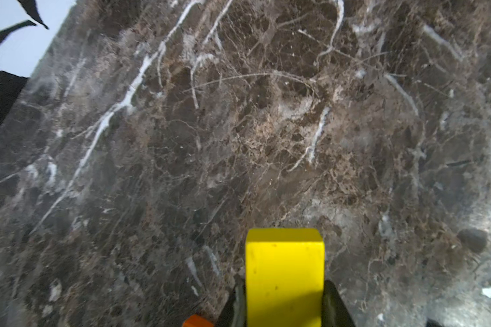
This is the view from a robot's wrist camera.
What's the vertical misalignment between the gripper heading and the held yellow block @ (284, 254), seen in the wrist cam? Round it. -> 1 inch up.
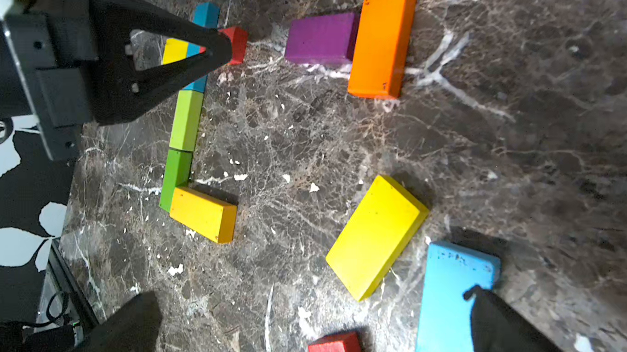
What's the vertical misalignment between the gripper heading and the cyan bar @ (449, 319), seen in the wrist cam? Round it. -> 2 inches down.
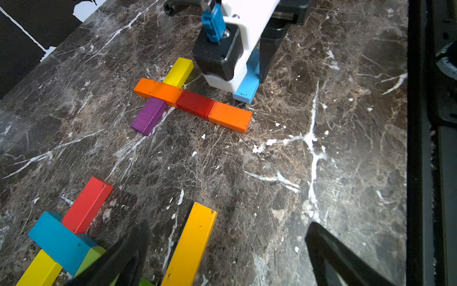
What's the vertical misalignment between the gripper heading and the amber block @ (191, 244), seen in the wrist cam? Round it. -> 3 inches down.
